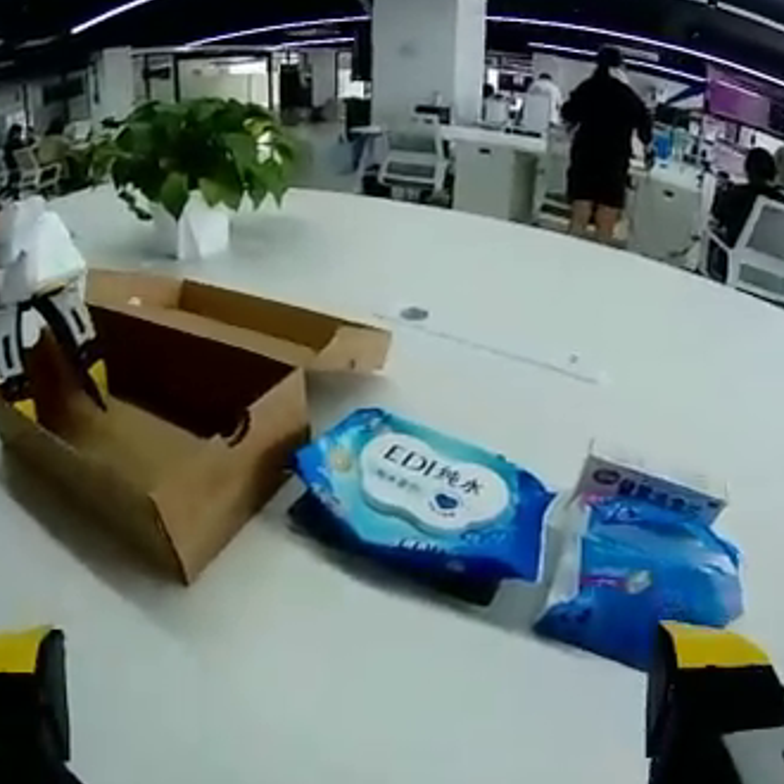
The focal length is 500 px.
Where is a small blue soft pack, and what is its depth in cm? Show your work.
Position in the image: (431, 502)
Edge pixels: (299, 452), (540, 546)
Size in pixels = sqrt((540 - 299)^2 + (546 - 452)^2) = 259 px
Real size: about 17.3 cm
Distance = focal length * real size / size in pixels = 500 * 17.3 / 259 = 33.4 cm
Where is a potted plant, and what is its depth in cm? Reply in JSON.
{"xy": [188, 162], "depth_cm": 69.1}
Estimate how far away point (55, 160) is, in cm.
437.8
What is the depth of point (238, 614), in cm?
29.9
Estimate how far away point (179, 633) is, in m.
0.28
